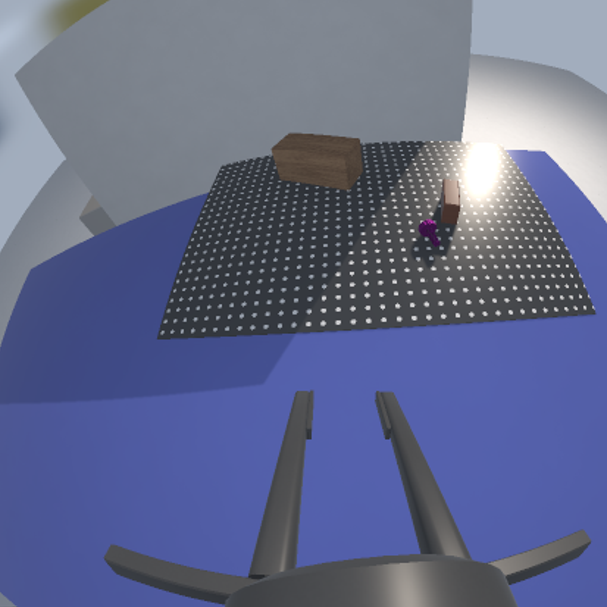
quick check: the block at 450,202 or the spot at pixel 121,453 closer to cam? The spot at pixel 121,453.
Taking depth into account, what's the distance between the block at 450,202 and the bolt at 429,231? About 41mm.
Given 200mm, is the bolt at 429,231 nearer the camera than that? No.
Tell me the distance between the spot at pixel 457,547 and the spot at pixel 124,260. About 469mm.
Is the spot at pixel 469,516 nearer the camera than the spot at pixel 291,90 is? Yes.
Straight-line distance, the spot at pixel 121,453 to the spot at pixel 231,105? About 692mm.
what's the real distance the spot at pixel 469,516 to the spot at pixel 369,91 About 766mm.
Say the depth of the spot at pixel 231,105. About 598mm.
